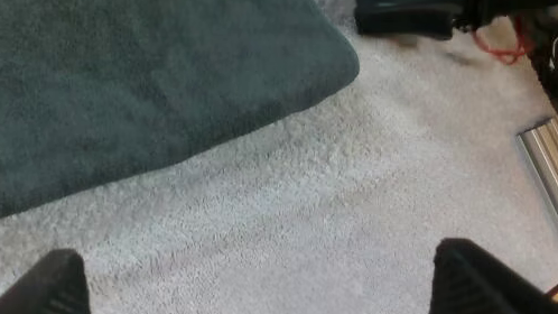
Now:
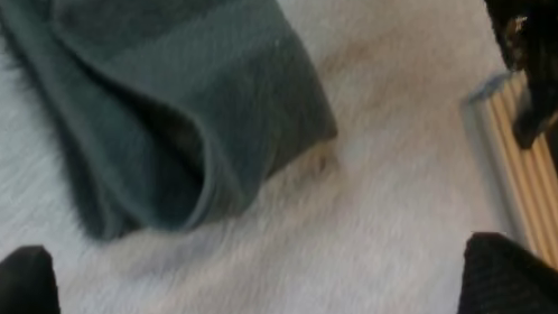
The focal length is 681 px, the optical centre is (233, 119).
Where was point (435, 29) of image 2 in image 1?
[480, 74]
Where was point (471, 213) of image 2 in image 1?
[528, 223]
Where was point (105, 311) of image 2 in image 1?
[214, 225]
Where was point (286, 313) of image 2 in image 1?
[354, 261]
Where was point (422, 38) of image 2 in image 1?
[468, 79]
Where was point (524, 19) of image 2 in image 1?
out of view
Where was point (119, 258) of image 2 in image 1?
[222, 192]
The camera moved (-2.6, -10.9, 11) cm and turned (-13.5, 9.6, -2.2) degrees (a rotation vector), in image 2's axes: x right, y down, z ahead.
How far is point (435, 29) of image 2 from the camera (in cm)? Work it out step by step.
Match in image 1: (480, 74)
Lens distortion: small
With the camera's turn undone = (480, 74) rotated by (13.5, -9.6, 2.2) degrees = (369, -80)
Shift in y = -80 - 29 = -109 px
Pixels from centre = -80 - 119 = -199 px
Depth = (focal length * move down - pixels from centre * move ahead) / shift = (681 * (-10.9) - (-199) * 11) / (-109) = (-7422.9 - (-2189)) / (-109) = -5233.9 / (-109) = 48.0 cm
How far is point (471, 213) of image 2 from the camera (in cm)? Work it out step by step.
Match in image 1: (528, 223)
Lens distortion: small
With the camera's turn undone = (528, 223) rotated by (13.5, -9.6, 2.2) degrees = (397, 68)
Shift in y = 68 - 213 = -145 px
Pixels from centre = 68 - 119 = -51 px
Depth = (focal length * move down - pixels from centre * move ahead) / shift = (681 * (-10.9) - (-51) * 11) / (-145) = (-7422.9 - (-561)) / (-145) = -6861.9 / (-145) = 47.3 cm
